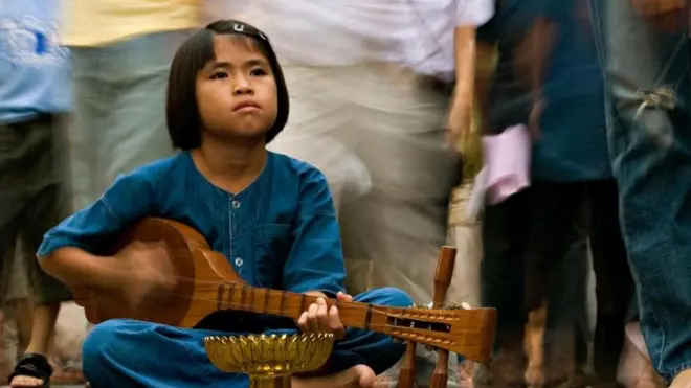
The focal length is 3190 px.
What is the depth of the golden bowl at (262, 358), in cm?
461.0
